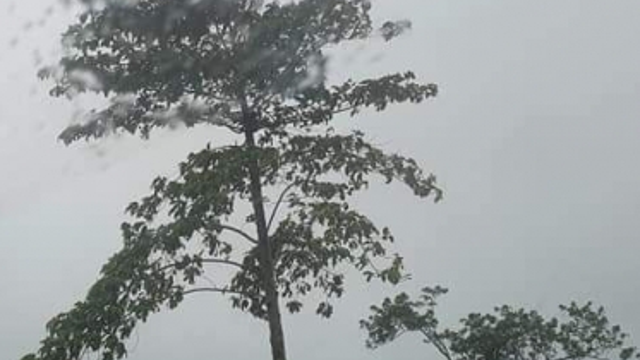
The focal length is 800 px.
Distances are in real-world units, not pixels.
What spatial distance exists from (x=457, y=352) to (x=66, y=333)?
1083 inches

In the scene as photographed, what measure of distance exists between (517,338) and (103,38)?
27500mm

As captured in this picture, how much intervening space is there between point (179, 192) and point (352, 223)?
2.77 m

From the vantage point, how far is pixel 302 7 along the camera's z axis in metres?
13.5

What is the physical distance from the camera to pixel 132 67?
44.4ft

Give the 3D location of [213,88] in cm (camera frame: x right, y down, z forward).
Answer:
(-190, -163, 1400)

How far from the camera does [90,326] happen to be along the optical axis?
11.8 metres

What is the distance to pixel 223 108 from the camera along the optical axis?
14060mm

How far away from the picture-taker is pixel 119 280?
12.1 meters

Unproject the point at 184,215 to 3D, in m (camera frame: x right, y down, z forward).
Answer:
(-2.15, 0.55, 12.50)

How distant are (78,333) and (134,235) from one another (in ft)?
6.62

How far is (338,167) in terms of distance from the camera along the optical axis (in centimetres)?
1342

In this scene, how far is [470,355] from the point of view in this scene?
36529mm

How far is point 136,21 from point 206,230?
380 centimetres

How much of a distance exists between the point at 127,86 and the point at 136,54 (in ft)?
1.93

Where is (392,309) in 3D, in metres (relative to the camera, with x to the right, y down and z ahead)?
(2.85, 5.27, 33.58)

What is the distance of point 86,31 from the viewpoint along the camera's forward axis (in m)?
13.4

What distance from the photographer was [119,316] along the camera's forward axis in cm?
1199
